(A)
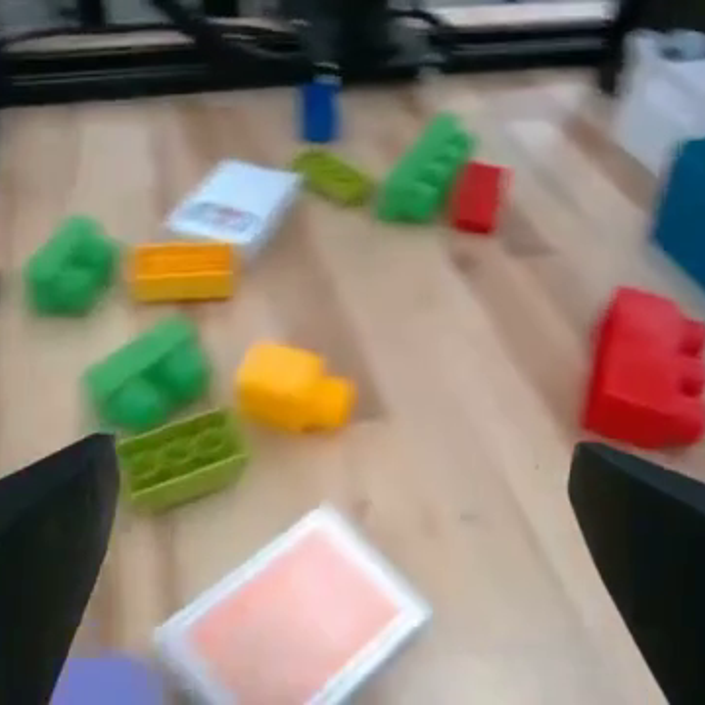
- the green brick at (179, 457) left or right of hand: Left
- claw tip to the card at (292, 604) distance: 173 mm
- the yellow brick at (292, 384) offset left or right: Left 9 mm
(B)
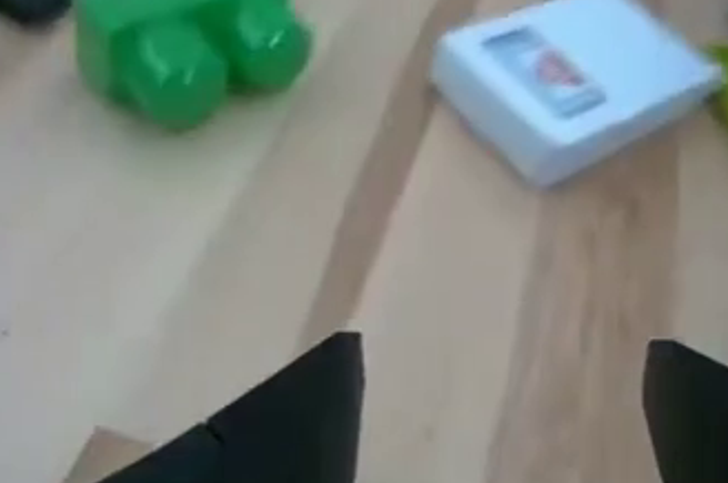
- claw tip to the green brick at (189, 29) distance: 150 mm
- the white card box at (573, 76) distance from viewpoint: 250 mm
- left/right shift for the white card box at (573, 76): Right 36 mm
